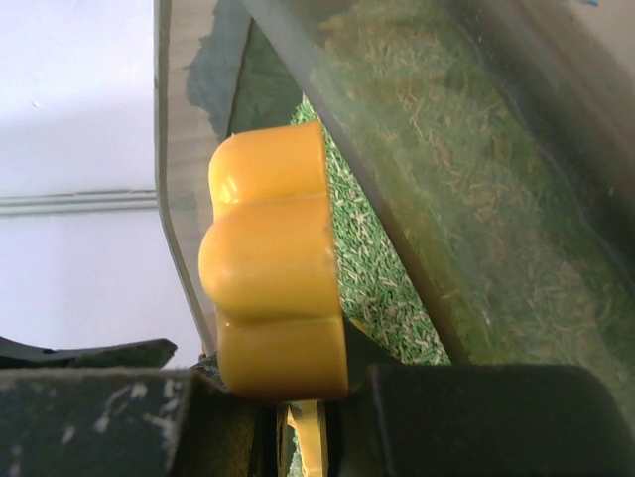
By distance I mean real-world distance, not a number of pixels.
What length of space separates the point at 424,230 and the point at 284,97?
0.22 metres

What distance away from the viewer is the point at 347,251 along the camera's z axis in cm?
23.5

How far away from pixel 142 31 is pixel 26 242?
1.635ft

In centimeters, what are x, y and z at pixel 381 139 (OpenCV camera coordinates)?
(1.2, -2.0, 7.4)

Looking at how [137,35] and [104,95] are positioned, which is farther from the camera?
[104,95]

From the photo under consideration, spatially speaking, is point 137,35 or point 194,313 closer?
point 194,313

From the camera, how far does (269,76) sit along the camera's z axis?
250 mm

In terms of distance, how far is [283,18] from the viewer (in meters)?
0.09

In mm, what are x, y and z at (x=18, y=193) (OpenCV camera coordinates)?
(-593, -96, 762)

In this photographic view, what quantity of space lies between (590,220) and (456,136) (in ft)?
0.09

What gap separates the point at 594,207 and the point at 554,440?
0.05 m

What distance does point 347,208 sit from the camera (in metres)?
0.23

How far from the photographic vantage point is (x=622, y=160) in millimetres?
63

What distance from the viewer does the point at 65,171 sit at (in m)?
0.74

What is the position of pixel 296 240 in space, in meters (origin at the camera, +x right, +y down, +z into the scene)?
(-0.003, 0.000, 0.060)

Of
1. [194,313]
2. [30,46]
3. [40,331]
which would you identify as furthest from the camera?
[40,331]

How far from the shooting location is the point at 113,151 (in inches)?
28.49

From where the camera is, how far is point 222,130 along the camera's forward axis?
0.28m

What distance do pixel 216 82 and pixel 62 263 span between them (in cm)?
70.3

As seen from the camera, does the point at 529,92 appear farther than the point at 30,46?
No

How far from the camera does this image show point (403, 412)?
32 millimetres

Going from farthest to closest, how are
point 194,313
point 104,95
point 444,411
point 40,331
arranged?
point 40,331 → point 104,95 → point 194,313 → point 444,411

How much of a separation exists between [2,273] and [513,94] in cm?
90.2
